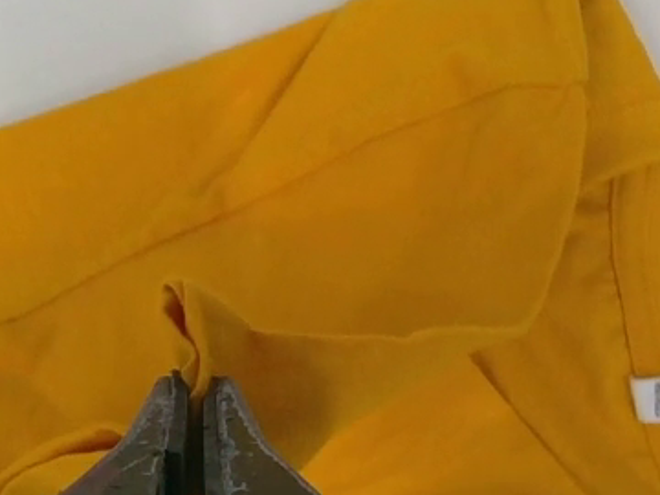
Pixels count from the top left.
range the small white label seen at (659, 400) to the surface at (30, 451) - 7.9 inches
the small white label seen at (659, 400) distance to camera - 10.0 inches
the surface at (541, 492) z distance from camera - 10.1 inches
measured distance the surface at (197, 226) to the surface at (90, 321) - 1.9 inches
